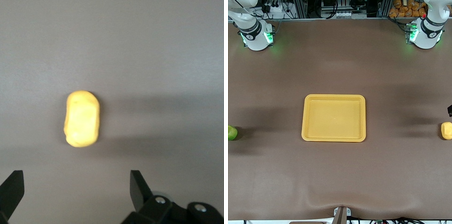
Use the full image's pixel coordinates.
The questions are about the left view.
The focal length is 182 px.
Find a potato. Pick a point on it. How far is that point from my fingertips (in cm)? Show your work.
Where the fingertips would meet: pixel (76, 182), depth ≈ 16.4 cm
Potato: pixel (82, 118), depth ≈ 27.6 cm
Ahead = object depth − fingertip depth = 27.6 − 16.4 = 11.2 cm
Right of the fingertips ≈ 0.2 cm
Down from the fingertips ≈ -5.5 cm
Distance = √(ahead² + right² + down²) = √(11.2² + 0.2² + (-5.5)²) = 12.5 cm
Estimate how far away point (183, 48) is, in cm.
29.8
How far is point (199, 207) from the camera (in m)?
0.10
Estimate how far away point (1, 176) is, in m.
0.35
